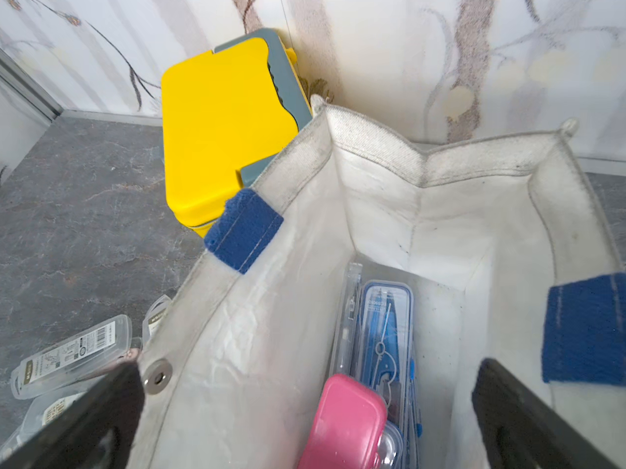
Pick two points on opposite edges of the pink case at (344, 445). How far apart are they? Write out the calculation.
Physical size ≈ 5.2 cm
Endpoints: (310, 434), (378, 457)
Size in the image = √((378 - 310)² + (457 - 434)²) = 72 px
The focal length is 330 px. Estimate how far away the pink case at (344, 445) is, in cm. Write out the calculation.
Distance from the camera = focal length · physical size / size in the image = 330 · 5.2 / 72 = 23.8 cm
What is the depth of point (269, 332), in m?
0.22
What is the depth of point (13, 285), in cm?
51.8
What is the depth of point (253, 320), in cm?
20.8
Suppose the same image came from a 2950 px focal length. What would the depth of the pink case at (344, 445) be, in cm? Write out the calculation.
Distance from the camera = focal length · physical size / size in the image = 2950 · 5.2 / 72 = 213.1 cm
